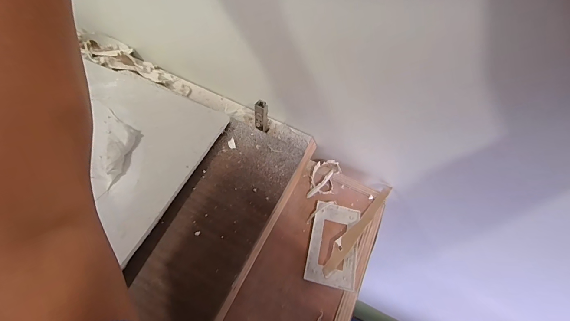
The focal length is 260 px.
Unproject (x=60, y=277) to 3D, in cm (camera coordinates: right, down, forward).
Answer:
(-13.4, 7.0, 15.7)

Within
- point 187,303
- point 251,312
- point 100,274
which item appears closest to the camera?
point 100,274

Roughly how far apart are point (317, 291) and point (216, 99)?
37.2 cm

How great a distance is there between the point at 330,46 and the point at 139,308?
38.2cm

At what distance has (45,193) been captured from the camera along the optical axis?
17.7 cm

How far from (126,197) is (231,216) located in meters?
0.140

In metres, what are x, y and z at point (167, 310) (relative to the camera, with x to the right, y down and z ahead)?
(-0.133, 0.171, 0.300)

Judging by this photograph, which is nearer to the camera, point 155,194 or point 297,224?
point 155,194

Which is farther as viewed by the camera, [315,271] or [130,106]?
[130,106]

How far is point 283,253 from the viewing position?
381 millimetres

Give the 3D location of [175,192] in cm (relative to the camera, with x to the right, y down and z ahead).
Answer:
(-15.2, 4.4, 36.5)

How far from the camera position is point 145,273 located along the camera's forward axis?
1.042ft

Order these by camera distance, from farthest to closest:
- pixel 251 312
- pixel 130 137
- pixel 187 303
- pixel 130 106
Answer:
pixel 130 106
pixel 130 137
pixel 251 312
pixel 187 303

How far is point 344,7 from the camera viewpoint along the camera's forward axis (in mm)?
286

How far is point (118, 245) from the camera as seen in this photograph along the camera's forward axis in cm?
31.3

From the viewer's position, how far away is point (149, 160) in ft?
1.255

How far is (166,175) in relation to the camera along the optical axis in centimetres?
37.3

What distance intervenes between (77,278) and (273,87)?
346mm

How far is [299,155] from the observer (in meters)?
0.428

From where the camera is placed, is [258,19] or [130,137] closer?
[258,19]

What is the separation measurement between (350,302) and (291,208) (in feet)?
0.502

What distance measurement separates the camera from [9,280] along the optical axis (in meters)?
0.149

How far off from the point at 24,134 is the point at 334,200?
1.216 ft
